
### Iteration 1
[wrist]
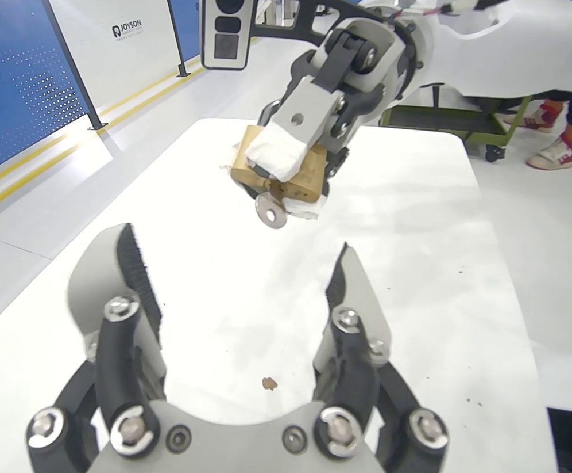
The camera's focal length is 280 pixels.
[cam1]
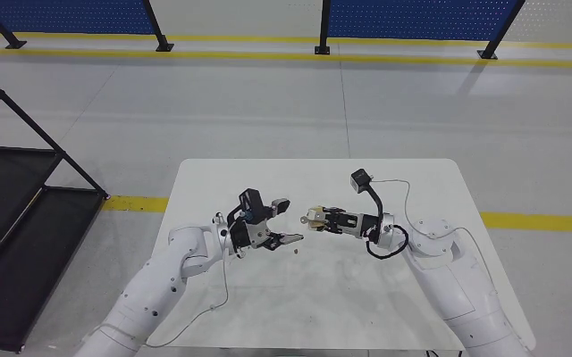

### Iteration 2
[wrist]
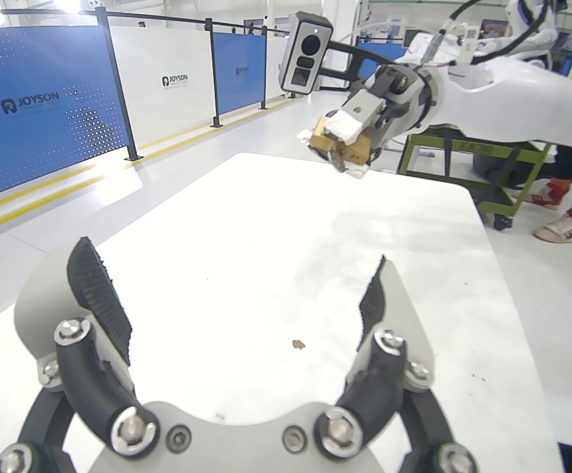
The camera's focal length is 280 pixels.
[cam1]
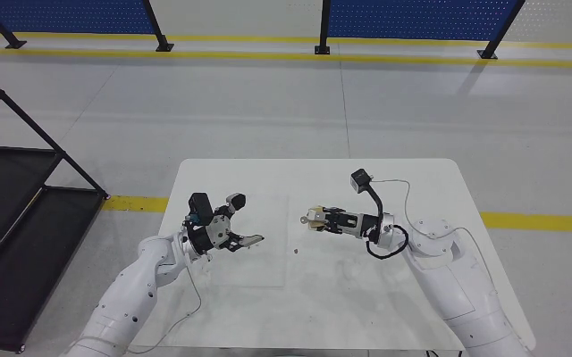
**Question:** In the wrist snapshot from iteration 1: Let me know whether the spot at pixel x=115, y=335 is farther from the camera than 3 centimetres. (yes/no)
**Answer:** yes

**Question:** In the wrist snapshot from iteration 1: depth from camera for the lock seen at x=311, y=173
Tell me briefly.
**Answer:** 13.7 centimetres or so.

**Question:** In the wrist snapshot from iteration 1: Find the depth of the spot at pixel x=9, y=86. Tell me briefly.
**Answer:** 143.7 centimetres.

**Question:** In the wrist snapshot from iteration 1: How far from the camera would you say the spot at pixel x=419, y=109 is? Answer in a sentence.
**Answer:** The camera is 179.5 centimetres from the spot at pixel x=419, y=109.

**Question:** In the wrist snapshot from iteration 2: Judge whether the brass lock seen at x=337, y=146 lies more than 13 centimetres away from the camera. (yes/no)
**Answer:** yes

